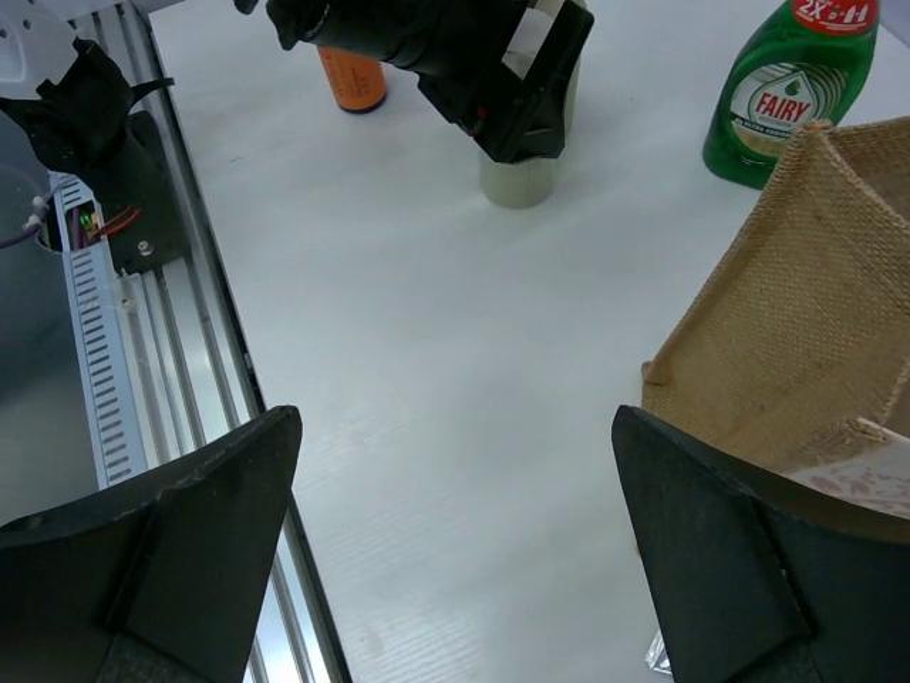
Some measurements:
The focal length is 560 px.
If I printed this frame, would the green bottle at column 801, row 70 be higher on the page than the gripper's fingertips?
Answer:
Yes
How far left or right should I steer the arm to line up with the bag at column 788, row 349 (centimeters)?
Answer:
Right 15.9 cm
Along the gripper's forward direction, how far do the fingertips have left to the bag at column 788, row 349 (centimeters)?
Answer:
8.8 cm
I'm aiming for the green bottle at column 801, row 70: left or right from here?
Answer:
Right
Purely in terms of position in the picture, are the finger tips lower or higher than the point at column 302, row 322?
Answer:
Lower
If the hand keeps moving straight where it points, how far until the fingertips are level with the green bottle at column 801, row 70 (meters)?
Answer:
0.324 m
